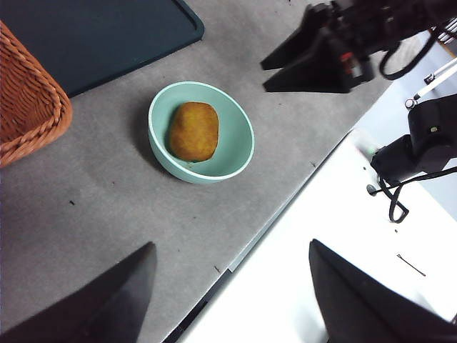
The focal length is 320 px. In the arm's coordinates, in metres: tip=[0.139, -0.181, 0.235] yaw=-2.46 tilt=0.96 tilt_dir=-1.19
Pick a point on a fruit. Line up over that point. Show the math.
Fruit: pixel (193, 130)
Spot straight below the gripper: (142, 319)
Error right in the image ≈ 0.020 m
Error up in the image ≈ 0.183 m
Image right, in the arm's axes = (cos(yaw), sin(yaw)) = (cos(-2.46), sin(-2.46)) = (-0.777, -0.630)
Image up, in the arm's axes = (-sin(yaw), cos(yaw)) = (0.630, -0.777)
Move = error right × image right + error up × image up = 0.020 × (-0.777, -0.630) + 0.183 × (0.630, -0.777) = (0.100, -0.155) m
New position = tip + move = (0.139, -0.181) + (0.100, -0.155) = (0.239, -0.336) m
Length of the move = √(0.100² + (-0.155)²) = 0.184 m
Already lined up (within 0.02 m)? 0.184 ≥ 0.02, so no
